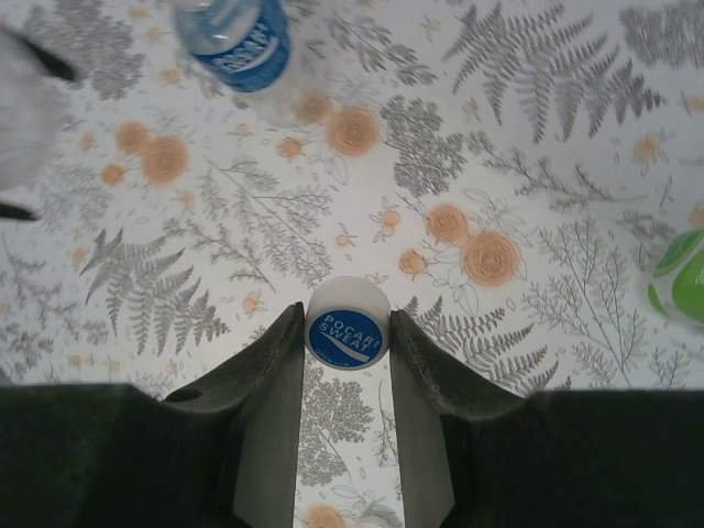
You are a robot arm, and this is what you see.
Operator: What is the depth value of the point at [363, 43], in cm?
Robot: about 35.2 centimeters
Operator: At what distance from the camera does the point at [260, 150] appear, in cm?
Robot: about 36.5 centimeters
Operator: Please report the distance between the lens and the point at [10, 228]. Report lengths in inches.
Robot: about 16.5 inches
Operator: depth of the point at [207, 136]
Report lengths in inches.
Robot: about 14.9 inches
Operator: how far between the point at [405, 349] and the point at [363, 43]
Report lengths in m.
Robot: about 0.317 meters
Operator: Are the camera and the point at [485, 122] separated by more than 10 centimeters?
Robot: yes
